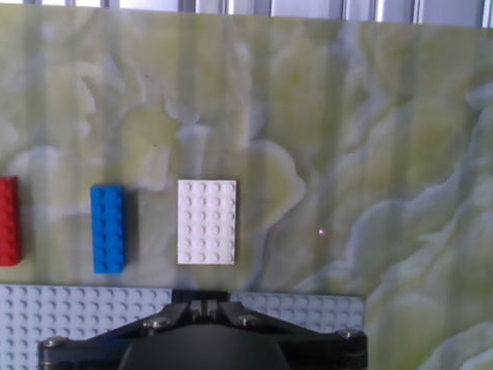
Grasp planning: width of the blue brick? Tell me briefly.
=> Width-wise, the blue brick comes in at 16 mm.
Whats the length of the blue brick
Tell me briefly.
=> The true length of the blue brick, not its pixel size, is 48 mm.
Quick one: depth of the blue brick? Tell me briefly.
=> The distance between the lens and the blue brick is 248 mm.
